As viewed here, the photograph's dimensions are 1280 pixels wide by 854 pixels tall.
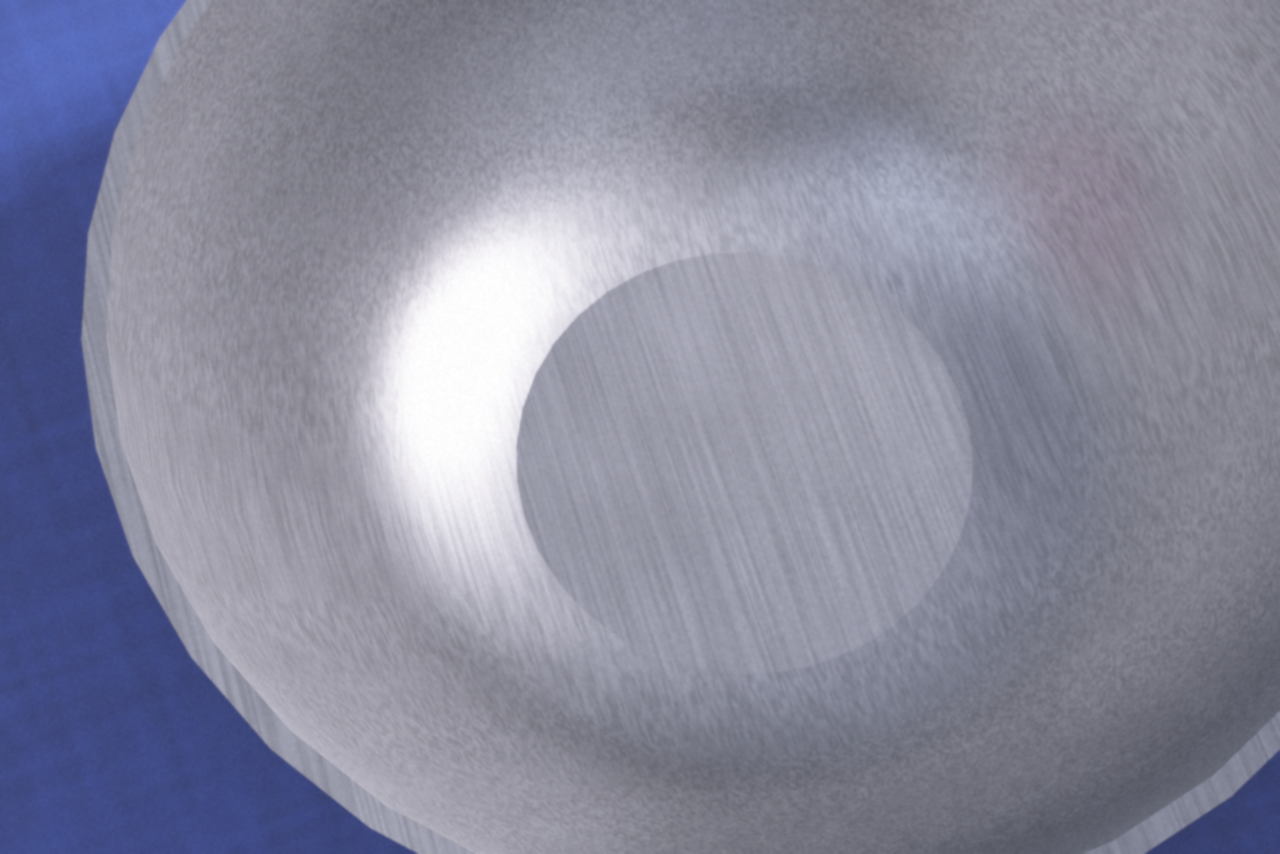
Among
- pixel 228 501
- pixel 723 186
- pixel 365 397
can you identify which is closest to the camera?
pixel 228 501

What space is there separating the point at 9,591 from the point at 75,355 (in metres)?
0.039

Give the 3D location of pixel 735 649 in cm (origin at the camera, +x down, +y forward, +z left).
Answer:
(3.2, 33.5, -1.4)

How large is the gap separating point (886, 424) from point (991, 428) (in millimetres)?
16

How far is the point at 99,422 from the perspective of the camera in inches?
11.11

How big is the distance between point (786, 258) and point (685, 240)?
0.052ft

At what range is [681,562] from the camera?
0.340m

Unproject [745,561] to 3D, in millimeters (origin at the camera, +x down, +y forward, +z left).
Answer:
(20, 341, -15)

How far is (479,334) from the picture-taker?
1.156ft

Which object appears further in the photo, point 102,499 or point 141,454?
point 102,499

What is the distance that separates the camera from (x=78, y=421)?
0.354 m

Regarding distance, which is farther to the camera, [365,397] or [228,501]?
[365,397]

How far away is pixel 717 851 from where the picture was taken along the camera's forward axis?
0.997 ft

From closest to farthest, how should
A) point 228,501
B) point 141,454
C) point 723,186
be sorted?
point 141,454 < point 228,501 < point 723,186

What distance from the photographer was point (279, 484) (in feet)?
1.055

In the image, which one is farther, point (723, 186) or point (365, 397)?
point (723, 186)

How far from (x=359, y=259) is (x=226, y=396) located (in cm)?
3.5

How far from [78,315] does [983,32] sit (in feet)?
0.474

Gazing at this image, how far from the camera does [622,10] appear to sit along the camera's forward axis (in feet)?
1.158

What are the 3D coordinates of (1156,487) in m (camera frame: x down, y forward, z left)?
(0.009, 0.331, -0.073)

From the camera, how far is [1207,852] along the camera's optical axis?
12.90 inches

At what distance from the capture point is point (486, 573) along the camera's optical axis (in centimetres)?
33.8

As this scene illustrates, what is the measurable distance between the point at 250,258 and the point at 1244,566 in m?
0.142
